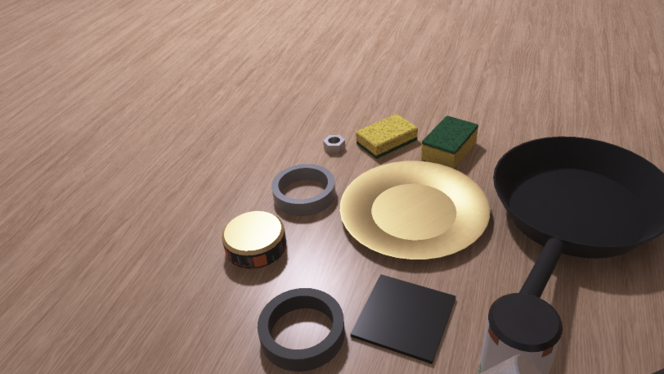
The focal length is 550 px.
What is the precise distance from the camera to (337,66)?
3.866 ft

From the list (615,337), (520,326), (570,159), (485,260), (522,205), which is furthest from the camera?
(570,159)

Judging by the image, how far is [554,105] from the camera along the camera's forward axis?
3.287 feet

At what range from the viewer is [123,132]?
3.379 ft

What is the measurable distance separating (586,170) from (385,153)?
1.030ft

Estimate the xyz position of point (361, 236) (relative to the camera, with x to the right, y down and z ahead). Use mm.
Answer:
(40, 67, 757)

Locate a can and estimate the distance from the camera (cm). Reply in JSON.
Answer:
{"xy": [521, 331], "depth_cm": 49.2}

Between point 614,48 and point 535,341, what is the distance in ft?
2.96

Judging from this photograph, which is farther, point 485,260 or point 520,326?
point 485,260

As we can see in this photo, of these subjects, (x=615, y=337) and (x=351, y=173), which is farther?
(x=351, y=173)

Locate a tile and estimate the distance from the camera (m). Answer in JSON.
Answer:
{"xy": [404, 318], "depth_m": 0.654}

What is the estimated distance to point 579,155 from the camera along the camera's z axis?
0.85 metres

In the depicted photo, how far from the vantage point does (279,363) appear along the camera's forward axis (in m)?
0.62

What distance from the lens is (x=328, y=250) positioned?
29.83 inches

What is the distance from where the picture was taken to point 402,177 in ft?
2.81

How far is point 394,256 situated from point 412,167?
0.646 feet

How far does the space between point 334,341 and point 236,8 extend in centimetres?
110.5

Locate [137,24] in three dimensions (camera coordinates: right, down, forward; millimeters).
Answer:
(-499, -416, 1431)

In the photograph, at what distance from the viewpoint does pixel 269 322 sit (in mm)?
648

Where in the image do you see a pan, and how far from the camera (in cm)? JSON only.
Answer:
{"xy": [582, 200], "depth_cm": 79.5}
